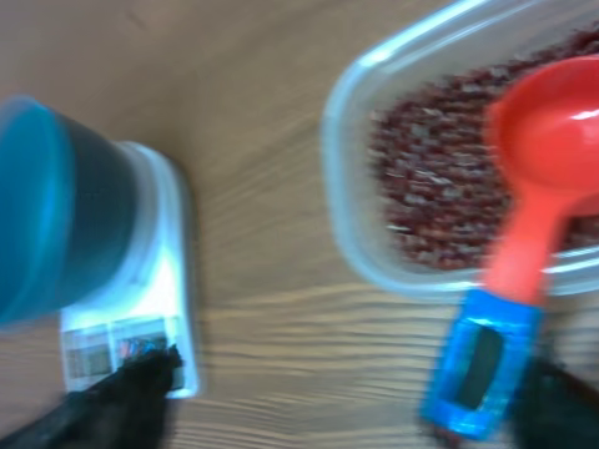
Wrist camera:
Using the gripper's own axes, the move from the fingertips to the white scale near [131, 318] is 0.180 m to the left, 0.136 m down and 0.192 m forward.
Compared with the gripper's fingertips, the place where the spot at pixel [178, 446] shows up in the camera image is lower.
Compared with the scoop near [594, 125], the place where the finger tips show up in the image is lower.
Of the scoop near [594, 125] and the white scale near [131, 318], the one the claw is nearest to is the scoop.
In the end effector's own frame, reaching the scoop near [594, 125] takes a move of 0.099 m to the right, 0.039 m up and 0.095 m forward.
